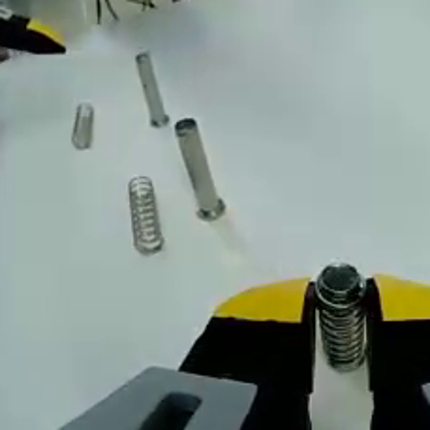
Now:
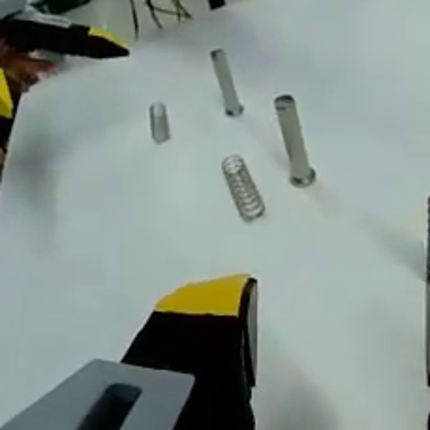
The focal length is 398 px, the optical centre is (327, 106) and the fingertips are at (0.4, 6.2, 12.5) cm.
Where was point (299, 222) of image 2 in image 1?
[202, 261]
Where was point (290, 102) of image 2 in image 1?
[193, 127]
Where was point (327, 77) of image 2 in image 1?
[273, 85]
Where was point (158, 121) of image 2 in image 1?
[83, 124]
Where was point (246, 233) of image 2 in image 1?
[142, 269]
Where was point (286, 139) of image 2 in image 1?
[189, 168]
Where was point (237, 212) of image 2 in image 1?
[134, 244]
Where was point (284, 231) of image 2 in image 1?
[180, 272]
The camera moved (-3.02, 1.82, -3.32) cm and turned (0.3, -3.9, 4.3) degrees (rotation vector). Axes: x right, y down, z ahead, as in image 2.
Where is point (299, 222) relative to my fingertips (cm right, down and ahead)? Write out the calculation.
Same point in image 1: (202, 261)
Lens distortion: too large to triangulate
Depth by eye: about 21.8 cm
Right of the camera: about -1.6 cm
Down from the camera: about 6.6 cm
From the fingertips = (right, down, depth) - fingertips = (-1.6, 6.6, 21.8) - (0.4, 6.2, 12.5) = (-2.0, 0.4, 9.3) cm
Would the fingertips close on that exact spot? no
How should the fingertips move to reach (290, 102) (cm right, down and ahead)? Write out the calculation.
Same point in image 1: (193, 127)
Lens distortion: small
Corrected for the turn = (193, 127) rotated by (-0.3, 3.9, -4.3) degrees = (224, 137)
Disparity in x = 224 - 290 = -66 px
Pixels from centre = 224 - 327 = -103 px
Depth = (focal length * move right - pixels from centre * move ahead) / disparity = (398 * (-3.02) - (-103) * (-3.32)) / (-66) = (-1201.96 - 341.96) / (-66) = -1543.92 / (-66) = 23.4 cm
Right of the camera = (x - centre x) * depth / focal length = (290 - 327) * 23.4 / 398 = -2.2 cm
Down from the camera = (y - centre y) * depth / focal length = (102 - 106) * 23.4 / 398 = -0.2 cm
From the fingertips = (right, down, depth) - fingertips = (-2.2, -0.2, 23.4) - (0.4, 6.2, 12.5) = (-2.6, -6.4, 10.9) cm
Would the fingertips close on that exact spot? no
